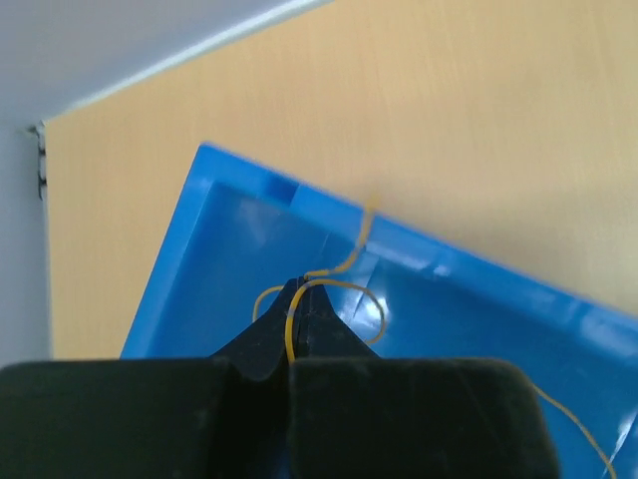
[INFO] d_depth(the point at (x=49, y=221), the point at (x=562, y=436)) (millimetres): 158
[INFO] measured depth of the point at (x=441, y=159) (millimetres): 213
[INFO] closer one (the point at (x=576, y=347), the point at (x=386, y=105)): point at (x=576, y=347)
[INFO] the point at (x=74, y=117) z-depth (millimetres): 335
[INFO] the point at (x=558, y=411) depth estimate (millimetres): 182
[INFO] the point at (x=74, y=117) to the point at (x=49, y=221) dist (millimetres): 93
[INFO] Euclidean distance the point at (x=386, y=105) to the point at (x=576, y=347) (millimetres): 160
[INFO] direct distance the point at (x=558, y=411)–the point at (x=441, y=159) (millimetres): 138
